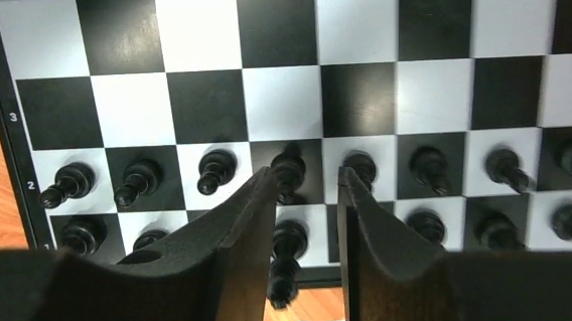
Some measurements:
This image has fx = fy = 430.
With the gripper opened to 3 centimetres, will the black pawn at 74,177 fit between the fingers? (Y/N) Y
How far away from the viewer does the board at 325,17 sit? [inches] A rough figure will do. 7 inches
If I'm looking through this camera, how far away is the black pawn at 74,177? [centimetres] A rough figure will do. 18 centimetres
